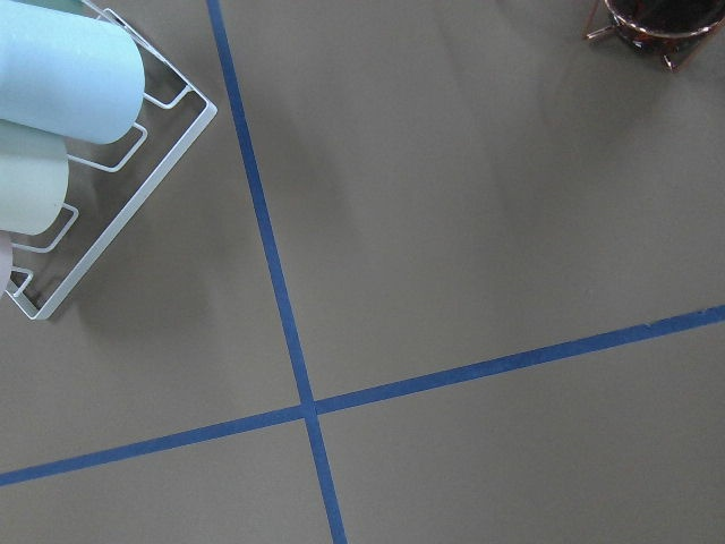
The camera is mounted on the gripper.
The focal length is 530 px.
How far away does the point at (57, 516) sit from the point where this was shot, in cm? Return JSON.
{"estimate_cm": 42.1}

How far is the point at (389, 62) from the point at (479, 231), in cm? Return JSON.
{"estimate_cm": 13.8}

Straight-line distance, the point at (322, 115) to the point at (154, 85), in cm? Return JSON.
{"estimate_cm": 14.1}

Distance of the point at (52, 134) from the lens, in cm? Return JSON.
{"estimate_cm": 32.5}

How far back from the lens is the point at (223, 159), in cm? Return JSON.
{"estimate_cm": 40.2}

How far is it from the point at (52, 134) over to the point at (223, 159), in cm? Return JSON.
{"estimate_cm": 11.5}

Tell me the distance from the viewpoint to the point at (389, 62). I need it in cm. Return JSON.
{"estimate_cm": 37.7}

the depth at the point at (322, 115), in cm? Return JSON.
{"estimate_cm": 38.6}

